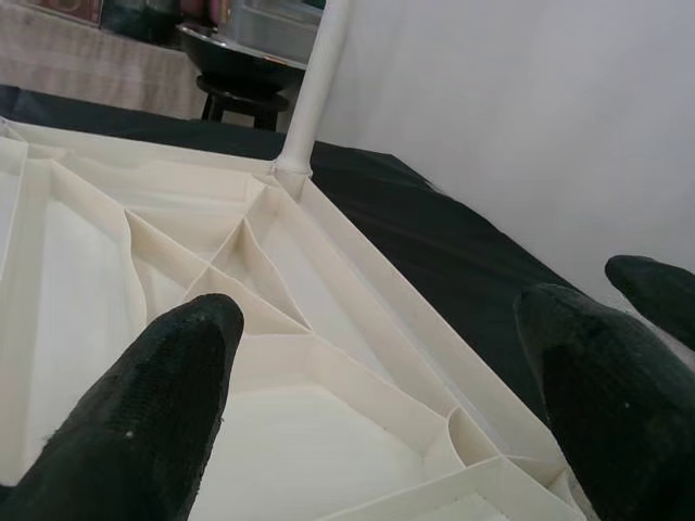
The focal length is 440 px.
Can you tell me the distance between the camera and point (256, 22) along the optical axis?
0.985m

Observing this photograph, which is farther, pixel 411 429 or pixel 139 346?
pixel 411 429

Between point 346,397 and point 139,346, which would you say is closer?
point 139,346

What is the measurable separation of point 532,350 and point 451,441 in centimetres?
15.8

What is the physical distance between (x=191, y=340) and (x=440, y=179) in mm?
844

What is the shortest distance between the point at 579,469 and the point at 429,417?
0.174m

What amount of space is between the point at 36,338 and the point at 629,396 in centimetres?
24.4

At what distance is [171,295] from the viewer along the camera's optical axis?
0.265 m

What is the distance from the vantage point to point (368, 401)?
0.256 metres

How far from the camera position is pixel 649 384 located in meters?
0.063

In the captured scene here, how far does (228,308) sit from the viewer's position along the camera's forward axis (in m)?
0.094

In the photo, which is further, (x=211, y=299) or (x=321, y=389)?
(x=321, y=389)

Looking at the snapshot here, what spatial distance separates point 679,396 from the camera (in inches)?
2.39

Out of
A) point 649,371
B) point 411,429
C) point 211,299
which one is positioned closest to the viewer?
point 649,371

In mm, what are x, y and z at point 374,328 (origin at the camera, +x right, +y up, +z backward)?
(22, -47, -317)

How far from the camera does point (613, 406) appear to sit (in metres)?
0.067

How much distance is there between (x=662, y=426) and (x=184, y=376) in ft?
0.232

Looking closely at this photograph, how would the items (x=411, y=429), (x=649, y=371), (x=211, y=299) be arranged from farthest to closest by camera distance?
1. (x=411, y=429)
2. (x=211, y=299)
3. (x=649, y=371)

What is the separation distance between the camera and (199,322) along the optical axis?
0.081 m

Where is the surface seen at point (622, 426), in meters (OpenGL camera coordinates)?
(0.042, -0.025, -0.065)

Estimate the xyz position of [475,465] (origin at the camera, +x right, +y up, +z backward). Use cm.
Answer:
(6.5, -10.0, -21.7)

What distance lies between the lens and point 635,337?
0.070 m

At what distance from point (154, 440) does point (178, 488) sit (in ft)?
0.038
